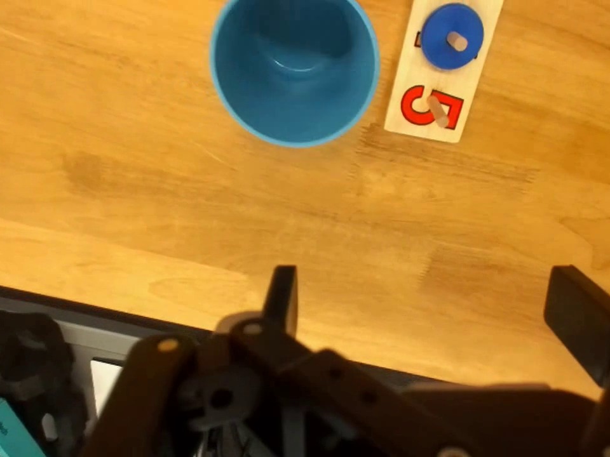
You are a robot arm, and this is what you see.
I want to know how far the blue cup @ x=299, y=108 is from the camera. Give it in centimeters.
29.5 cm.
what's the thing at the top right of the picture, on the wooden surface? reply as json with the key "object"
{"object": "wooden peg board"}
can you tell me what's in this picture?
a wooden surface seen from above, with a round blue container and a wooden peg board holding a blue disc, and dark gripper parts along the bottom and right.
Does the spot at pixel x=30, y=395 or the wooden peg strip @ x=422, y=124 sit farther from the camera?
The spot at pixel x=30, y=395.
From the camera's point of view, is the spot at pixel x=415, y=185 or the blue disc @ x=441, y=54 farther away?
The spot at pixel x=415, y=185.
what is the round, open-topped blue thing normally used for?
holding things
Which of these is closer to the viewer: the spot at pixel x=442, y=125 or the spot at pixel x=118, y=421?
The spot at pixel x=118, y=421.
